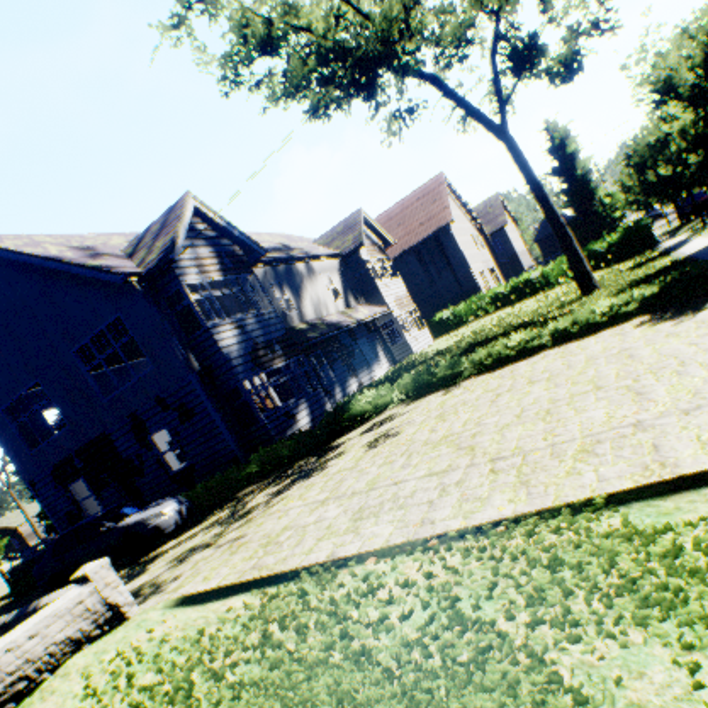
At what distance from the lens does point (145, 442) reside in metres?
19.3

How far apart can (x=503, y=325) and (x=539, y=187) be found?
5.86 m

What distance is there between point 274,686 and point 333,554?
7.51 feet

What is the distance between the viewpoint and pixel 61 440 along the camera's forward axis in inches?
823

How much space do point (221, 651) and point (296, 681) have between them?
1705 mm

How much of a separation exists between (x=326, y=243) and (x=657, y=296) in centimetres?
2224

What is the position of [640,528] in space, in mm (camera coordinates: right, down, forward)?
(2606, 1589, 4581)

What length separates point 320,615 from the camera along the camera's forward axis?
557 cm

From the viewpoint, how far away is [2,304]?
20428 millimetres

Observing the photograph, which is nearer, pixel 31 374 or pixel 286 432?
pixel 286 432

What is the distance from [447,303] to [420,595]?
3898 centimetres

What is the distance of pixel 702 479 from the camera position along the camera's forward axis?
4926mm

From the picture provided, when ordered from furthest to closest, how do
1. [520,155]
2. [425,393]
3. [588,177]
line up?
1. [588,177]
2. [520,155]
3. [425,393]

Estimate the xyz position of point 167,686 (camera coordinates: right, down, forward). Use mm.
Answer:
(-2056, 3677, 5683)

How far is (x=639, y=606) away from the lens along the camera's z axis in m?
3.58

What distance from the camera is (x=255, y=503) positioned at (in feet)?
42.4

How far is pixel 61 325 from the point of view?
64.1 feet

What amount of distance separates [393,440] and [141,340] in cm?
1013

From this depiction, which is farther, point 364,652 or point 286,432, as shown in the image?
point 286,432

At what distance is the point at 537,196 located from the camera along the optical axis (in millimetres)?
23386

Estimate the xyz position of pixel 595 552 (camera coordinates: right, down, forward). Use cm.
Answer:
(212, 175, 444)

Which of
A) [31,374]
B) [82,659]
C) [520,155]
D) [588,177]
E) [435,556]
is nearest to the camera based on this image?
[435,556]
